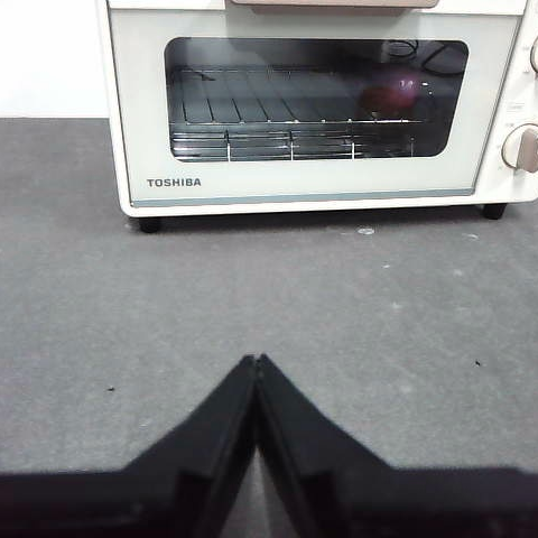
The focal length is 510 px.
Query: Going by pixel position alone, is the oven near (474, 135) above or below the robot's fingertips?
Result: Above
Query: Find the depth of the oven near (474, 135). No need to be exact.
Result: 0.41 m
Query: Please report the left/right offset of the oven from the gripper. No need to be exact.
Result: Right: 0.17 m
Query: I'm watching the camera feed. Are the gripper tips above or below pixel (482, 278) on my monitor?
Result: Below
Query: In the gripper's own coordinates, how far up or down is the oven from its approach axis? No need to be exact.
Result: Up: 0.03 m
